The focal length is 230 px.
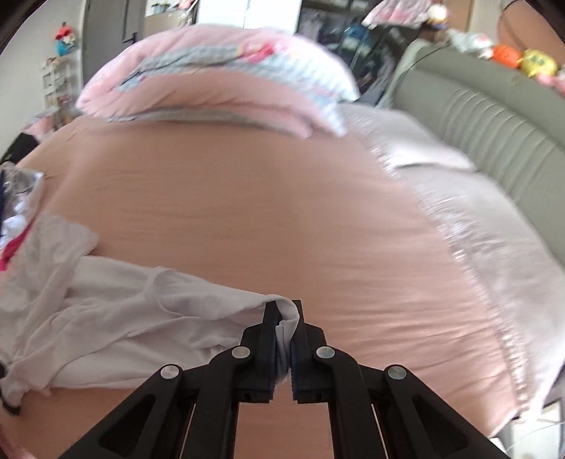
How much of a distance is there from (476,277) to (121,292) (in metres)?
0.52

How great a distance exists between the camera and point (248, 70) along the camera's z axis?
0.51m

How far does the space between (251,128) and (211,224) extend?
1.384 ft

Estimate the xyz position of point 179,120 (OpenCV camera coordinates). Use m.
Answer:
(-0.325, -0.351, 0.625)

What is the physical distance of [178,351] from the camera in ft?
0.53

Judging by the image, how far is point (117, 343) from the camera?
0.528 ft

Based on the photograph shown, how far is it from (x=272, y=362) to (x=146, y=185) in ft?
1.36

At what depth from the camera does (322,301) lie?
260 millimetres

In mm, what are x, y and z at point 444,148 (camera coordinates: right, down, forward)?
(588, -309, 656)

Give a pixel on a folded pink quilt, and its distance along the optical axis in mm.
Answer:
[218, 84], 516 mm

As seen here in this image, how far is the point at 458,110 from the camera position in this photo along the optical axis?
0.62m

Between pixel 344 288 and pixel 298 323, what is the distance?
201 millimetres

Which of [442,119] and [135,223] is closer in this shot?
[135,223]

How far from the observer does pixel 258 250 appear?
303 mm

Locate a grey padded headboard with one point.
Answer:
(503,135)

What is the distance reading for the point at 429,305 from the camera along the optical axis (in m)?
0.27

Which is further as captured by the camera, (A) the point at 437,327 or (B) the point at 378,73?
(B) the point at 378,73

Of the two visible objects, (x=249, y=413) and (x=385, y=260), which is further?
(x=385, y=260)

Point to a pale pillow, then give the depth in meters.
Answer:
(473, 218), 0.391 meters

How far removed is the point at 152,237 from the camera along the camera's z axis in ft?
0.95
